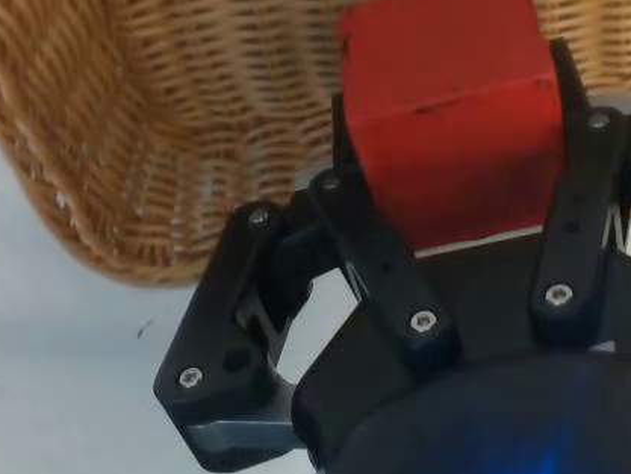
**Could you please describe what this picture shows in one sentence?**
A black robotic gripper holds a red block over or near a woven wicker basket on a pale surface.

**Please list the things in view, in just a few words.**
Black gripper, red block, wicker basket, pale surface.

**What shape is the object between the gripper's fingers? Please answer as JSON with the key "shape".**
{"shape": "cube"}

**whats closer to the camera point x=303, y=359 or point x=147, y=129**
point x=147, y=129

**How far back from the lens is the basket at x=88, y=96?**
31.5 cm

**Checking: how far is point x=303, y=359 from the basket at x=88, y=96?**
20.9 cm

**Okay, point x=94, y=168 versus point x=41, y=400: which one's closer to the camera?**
point x=94, y=168

